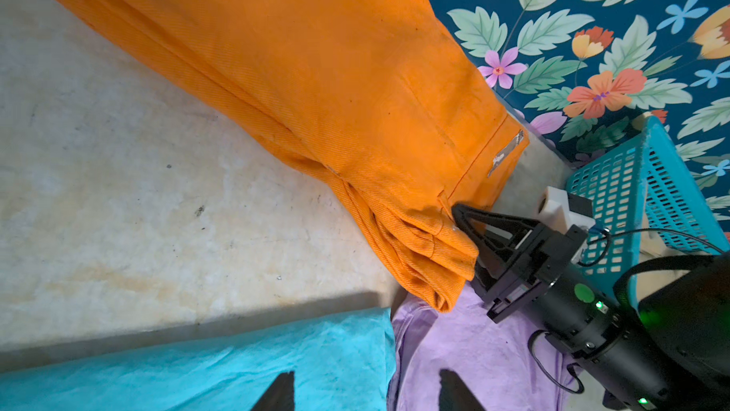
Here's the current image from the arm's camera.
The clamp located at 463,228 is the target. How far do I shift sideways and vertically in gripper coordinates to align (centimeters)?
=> right 8.1 cm / down 2.2 cm
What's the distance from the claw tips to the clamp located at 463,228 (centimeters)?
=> ~18.1 cm
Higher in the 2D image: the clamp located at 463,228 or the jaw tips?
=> the clamp located at 463,228
